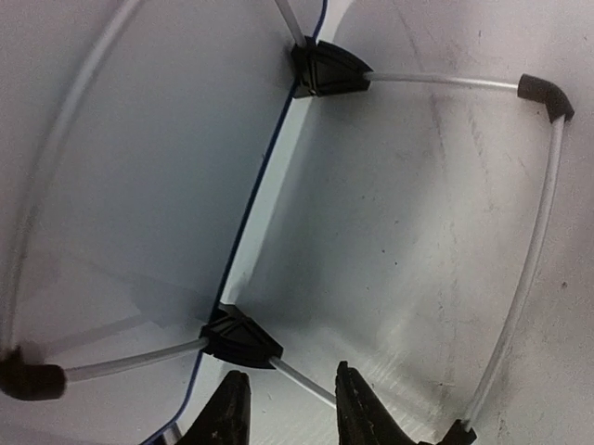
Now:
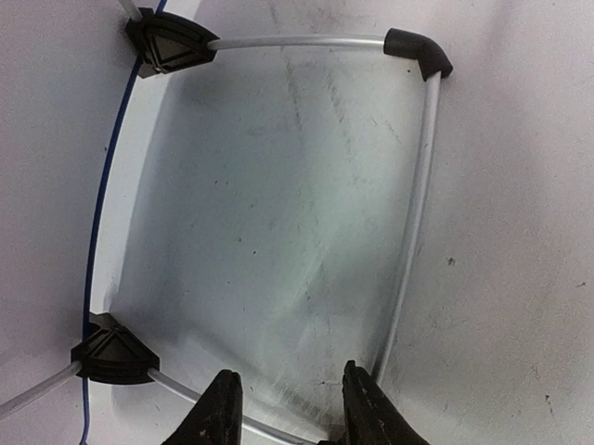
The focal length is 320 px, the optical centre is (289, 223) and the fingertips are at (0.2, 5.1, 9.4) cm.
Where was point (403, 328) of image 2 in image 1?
[517, 340]
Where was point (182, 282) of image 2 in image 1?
[320, 283]
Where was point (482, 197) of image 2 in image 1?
out of view
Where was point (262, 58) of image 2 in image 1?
[410, 92]
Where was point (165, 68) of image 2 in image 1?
[320, 91]
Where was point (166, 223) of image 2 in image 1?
[309, 230]
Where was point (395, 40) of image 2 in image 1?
[527, 85]
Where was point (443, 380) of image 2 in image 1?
[547, 391]
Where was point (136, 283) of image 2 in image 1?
[270, 280]
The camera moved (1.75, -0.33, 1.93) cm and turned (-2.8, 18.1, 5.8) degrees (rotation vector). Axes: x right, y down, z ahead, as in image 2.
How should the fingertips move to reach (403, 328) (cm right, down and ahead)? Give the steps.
In image 1: (517, 340)
Lens distortion: too large to triangulate
Depth by eye ~ 9.4 cm
Right of the camera ~ 3.6 cm
Down from the camera ~ 3.4 cm
Offset = (right, down, depth) - fingertips = (3.6, 3.4, 9.4) - (0.2, 5.1, 9.4) = (3.4, -1.7, 0.0) cm
Is that point where the fingertips would close? maybe
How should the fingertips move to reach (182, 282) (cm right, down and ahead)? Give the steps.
In image 1: (320, 283)
Lens distortion: too large to triangulate
Depth by eye ~ 14.3 cm
Right of the camera ~ -5.0 cm
Down from the camera ~ 2.8 cm
Offset = (right, down, depth) - fingertips = (-5.0, 2.8, 14.3) - (0.2, 5.1, 9.4) = (-5.2, -2.3, 4.9) cm
Is that point where the fingertips would close? no
